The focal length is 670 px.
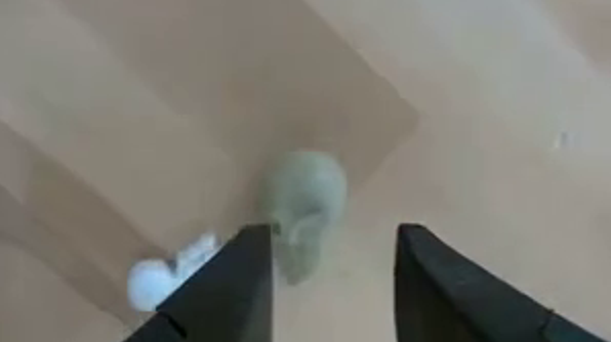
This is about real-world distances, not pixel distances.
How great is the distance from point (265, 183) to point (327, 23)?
1.78 inches

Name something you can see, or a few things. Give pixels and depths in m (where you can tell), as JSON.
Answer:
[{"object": "pale grey-beige trinket", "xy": [302, 197], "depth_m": 0.181}, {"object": "white scrap", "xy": [169, 275]}]

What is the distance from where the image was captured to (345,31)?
6.93 inches

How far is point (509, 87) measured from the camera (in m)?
0.184

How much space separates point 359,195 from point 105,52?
77 millimetres

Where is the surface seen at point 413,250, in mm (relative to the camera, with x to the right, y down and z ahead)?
(15, 11, 96)

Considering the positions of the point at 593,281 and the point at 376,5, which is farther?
the point at 593,281

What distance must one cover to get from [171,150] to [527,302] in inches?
4.53

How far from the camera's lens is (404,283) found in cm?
9.8

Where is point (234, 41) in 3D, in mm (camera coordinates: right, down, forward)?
(-18, -34, 172)

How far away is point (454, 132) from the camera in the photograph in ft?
0.604

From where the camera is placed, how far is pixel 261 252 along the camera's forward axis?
95mm

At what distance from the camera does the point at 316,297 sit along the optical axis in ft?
0.610

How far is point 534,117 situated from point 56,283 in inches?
5.39

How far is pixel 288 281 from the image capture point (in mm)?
184

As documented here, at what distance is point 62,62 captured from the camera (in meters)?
0.167

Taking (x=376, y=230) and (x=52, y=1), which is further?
(x=376, y=230)
